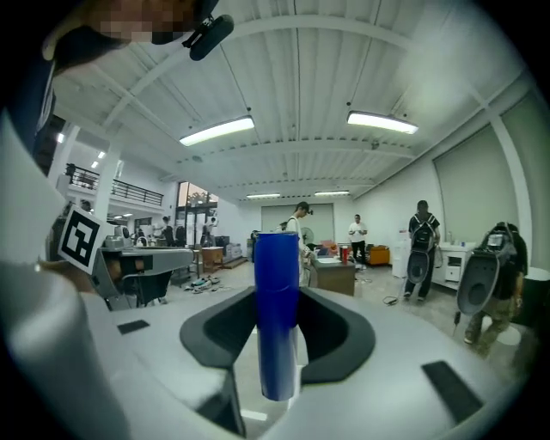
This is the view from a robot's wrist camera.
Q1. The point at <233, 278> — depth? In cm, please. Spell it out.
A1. Three hundred thirty-one centimetres

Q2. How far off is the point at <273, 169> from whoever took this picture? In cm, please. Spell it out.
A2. Three hundred fifty-six centimetres

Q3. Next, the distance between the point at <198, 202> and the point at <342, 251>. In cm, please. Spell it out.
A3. Five hundred fifty-one centimetres

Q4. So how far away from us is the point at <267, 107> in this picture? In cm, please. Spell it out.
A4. One hundred fifty-five centimetres

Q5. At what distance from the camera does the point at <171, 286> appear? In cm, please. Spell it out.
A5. Two hundred twenty-nine centimetres

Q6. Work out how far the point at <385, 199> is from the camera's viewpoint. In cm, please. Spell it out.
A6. Three hundred sixty-one centimetres

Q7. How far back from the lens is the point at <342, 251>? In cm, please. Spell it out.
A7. One hundred seventy-two centimetres

